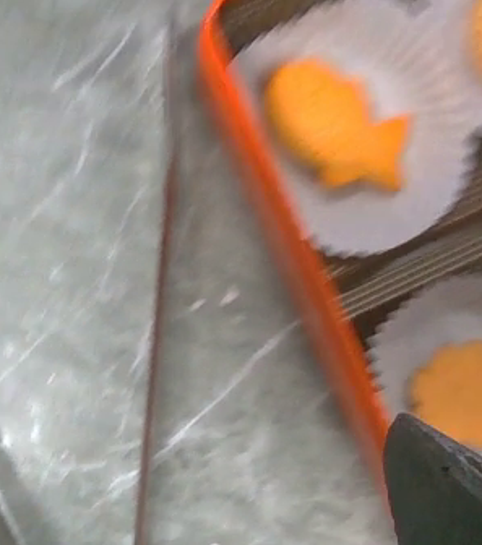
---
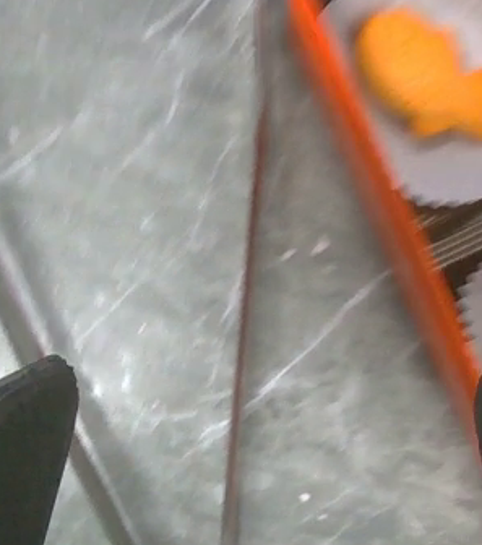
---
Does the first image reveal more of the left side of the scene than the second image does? No
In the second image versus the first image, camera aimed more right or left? Left
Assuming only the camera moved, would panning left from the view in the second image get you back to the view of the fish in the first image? No
